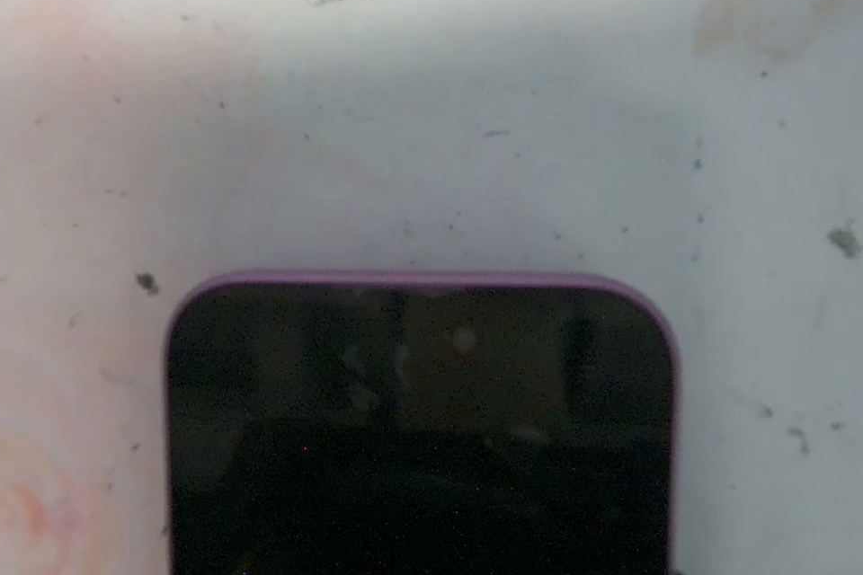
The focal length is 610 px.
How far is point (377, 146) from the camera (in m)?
0.093
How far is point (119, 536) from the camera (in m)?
0.099
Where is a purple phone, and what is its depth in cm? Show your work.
Pixel: (421, 434)
Endpoints: (171, 523), (673, 524)
Size in the image = √((673 - 171)² + (524 - 523)²) = 502 px
Actual size ≈ 7.1 cm
Depth = focal length × actual size / size in the image = 610 × 7.1 / 502 = 8.6 cm
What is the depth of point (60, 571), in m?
0.099
